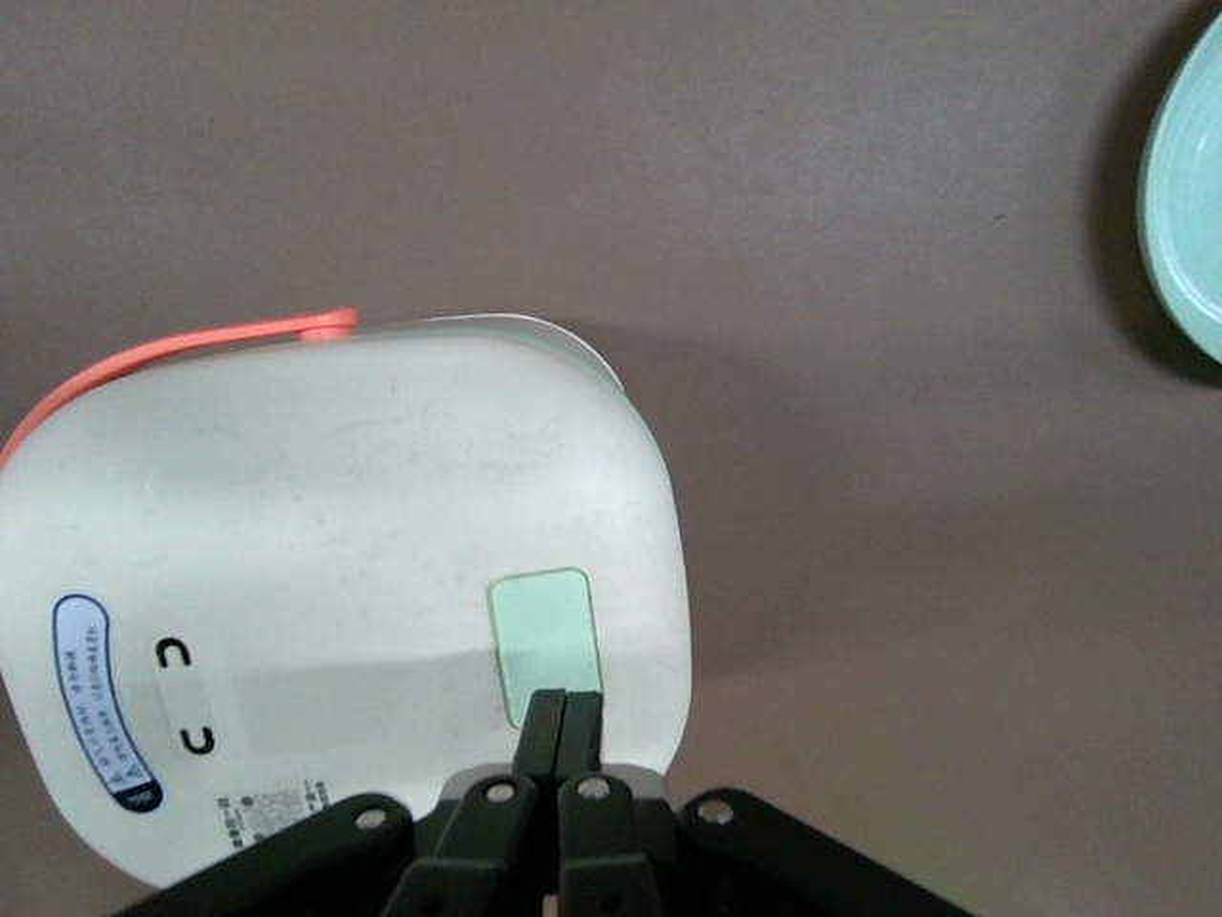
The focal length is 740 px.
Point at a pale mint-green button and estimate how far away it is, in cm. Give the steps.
Location: (545, 621)
Endpoints: (494, 655), (596, 639)
Size in the image = √((596 − 494)² + (655 − 639)²) = 103 px
True size ≈ 2.6 cm
Depth = focal length × true size / size in the image = 740 × 2.6 / 103 = 18.7 cm
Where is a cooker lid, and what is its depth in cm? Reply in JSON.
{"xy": [327, 553], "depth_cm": 17.6}
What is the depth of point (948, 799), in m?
0.424
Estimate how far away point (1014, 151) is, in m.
0.337
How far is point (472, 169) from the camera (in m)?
0.326
